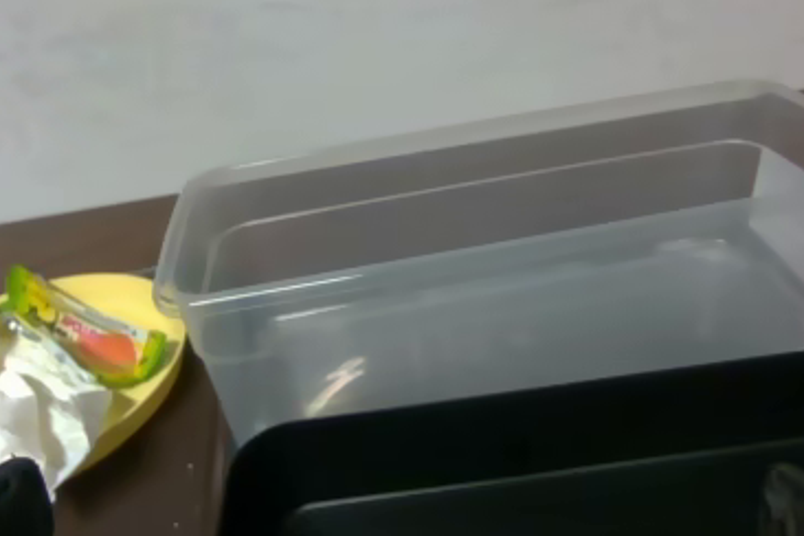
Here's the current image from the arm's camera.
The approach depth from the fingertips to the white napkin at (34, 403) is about 21.8 centimeters.
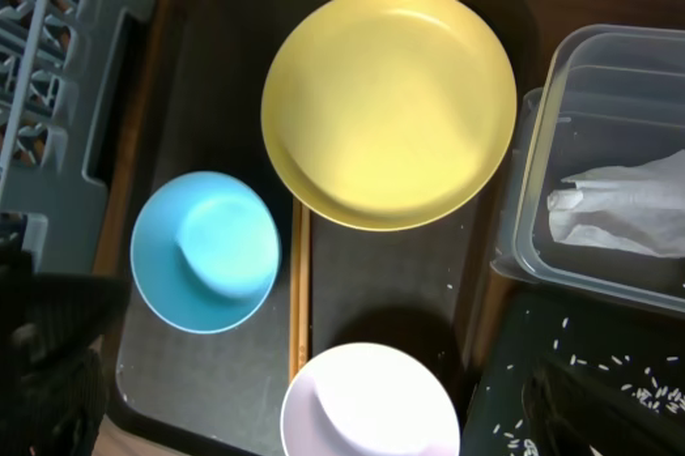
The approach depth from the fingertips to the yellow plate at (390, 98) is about 27.4 centimeters.
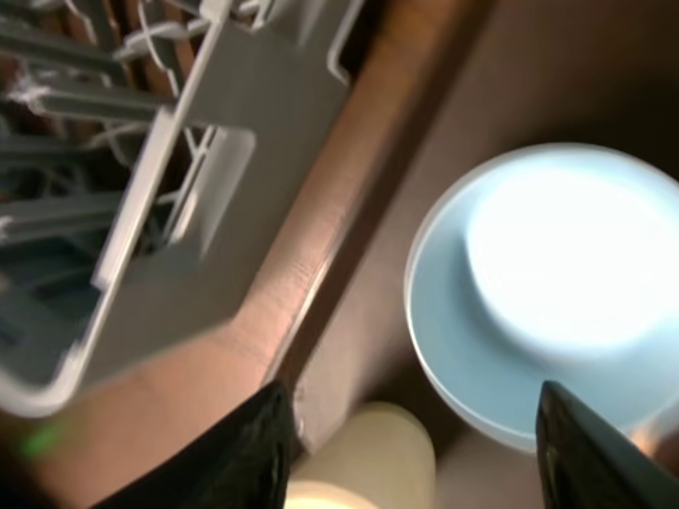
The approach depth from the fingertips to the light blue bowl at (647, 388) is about 7.6 centimeters.
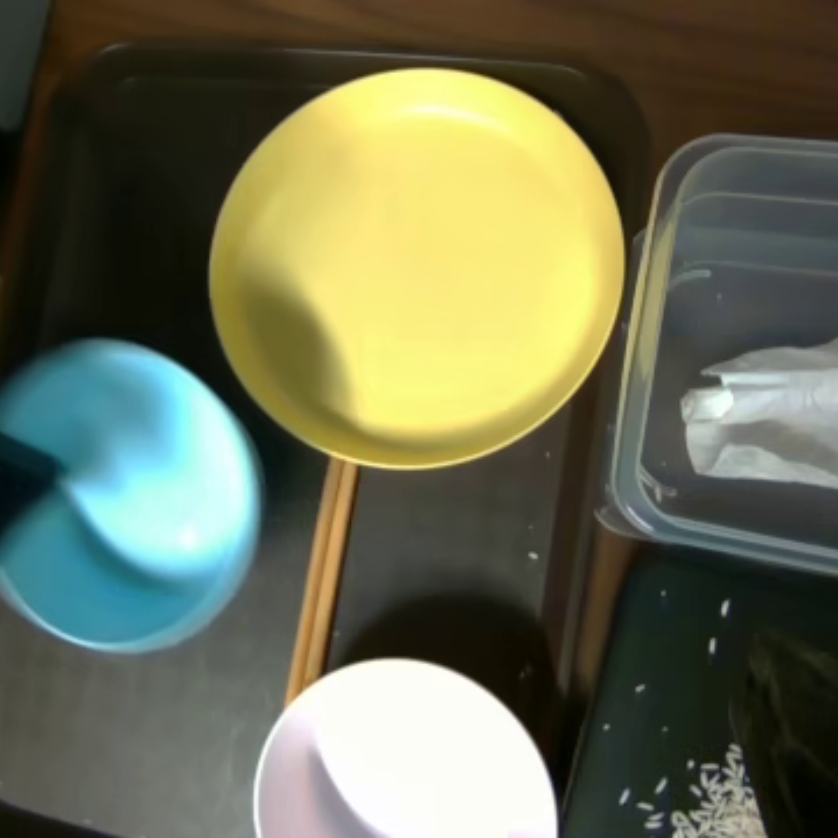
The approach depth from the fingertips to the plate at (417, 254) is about 28.7 centimeters.
